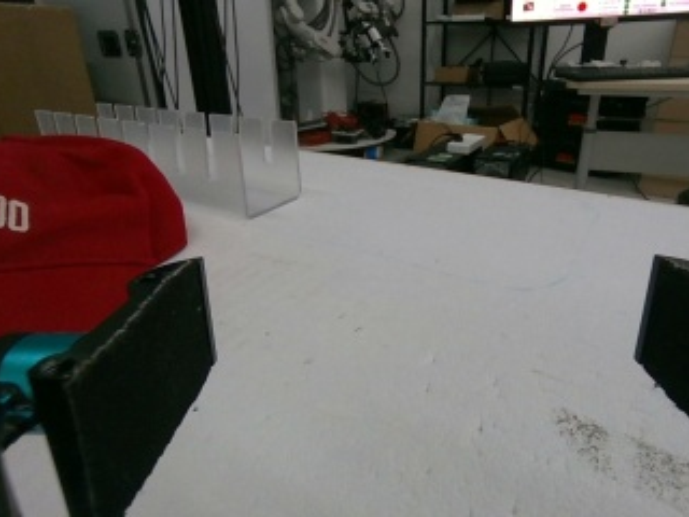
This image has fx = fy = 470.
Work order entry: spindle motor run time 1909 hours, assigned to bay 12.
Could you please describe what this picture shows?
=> A robot gripper's two black jaws are open over a white tabletop, with a red cap and a clear slotted rack on the left and shelves and equipment in the background.
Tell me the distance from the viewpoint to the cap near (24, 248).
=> around 0.272 meters
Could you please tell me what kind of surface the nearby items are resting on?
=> A white tabletop with some dark marks
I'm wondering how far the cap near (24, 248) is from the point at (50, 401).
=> around 0.258 meters
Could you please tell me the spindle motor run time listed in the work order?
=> 1909 hours
